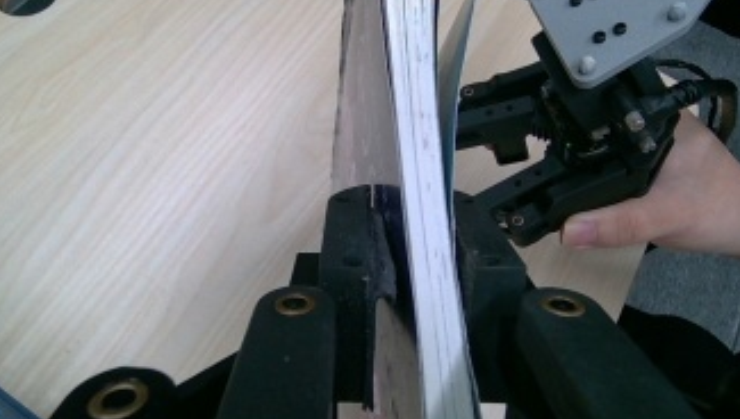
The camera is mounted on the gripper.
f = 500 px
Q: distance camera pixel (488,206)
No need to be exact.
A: 23 cm
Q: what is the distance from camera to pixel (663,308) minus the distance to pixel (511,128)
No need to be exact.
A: 81 cm
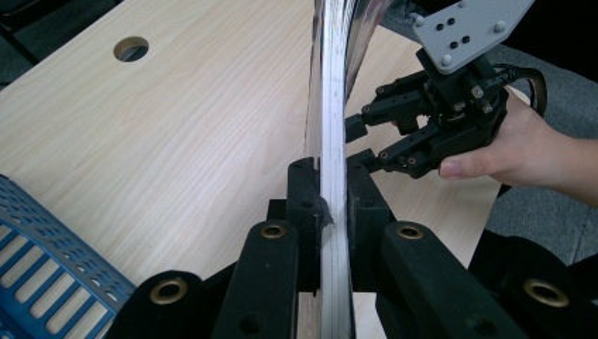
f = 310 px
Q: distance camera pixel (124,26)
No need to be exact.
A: 46 cm
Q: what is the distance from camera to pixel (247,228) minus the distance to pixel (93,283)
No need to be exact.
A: 10 cm
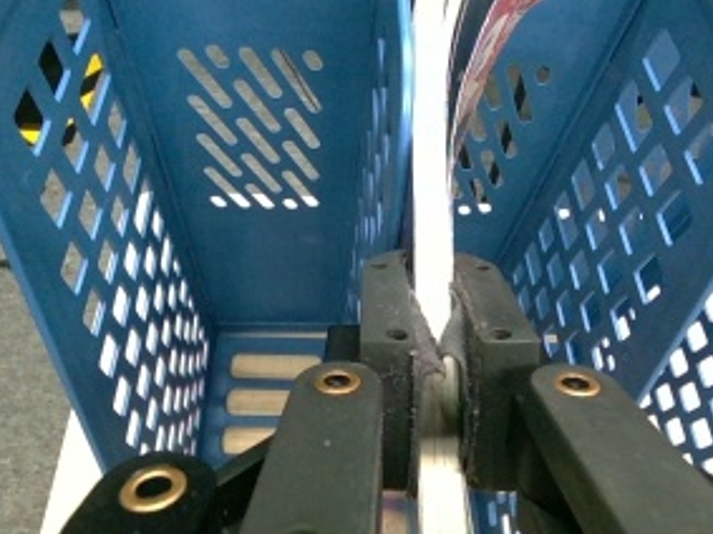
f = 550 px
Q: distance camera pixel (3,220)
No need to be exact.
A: 12 cm
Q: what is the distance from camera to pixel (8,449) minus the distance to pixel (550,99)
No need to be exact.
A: 73 cm
